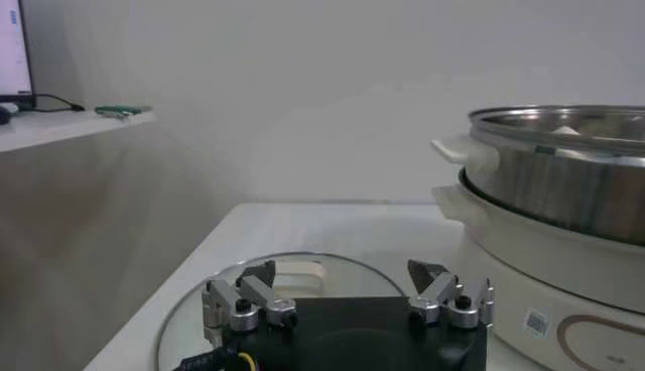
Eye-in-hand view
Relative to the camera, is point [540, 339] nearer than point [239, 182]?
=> Yep.
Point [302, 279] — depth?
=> Around 36.1 cm.
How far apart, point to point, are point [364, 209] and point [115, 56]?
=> Around 59.2 cm.
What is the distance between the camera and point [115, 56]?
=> Around 66.3 cm.
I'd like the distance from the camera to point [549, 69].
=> Around 60.2 cm.
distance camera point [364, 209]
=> Around 68.3 cm.
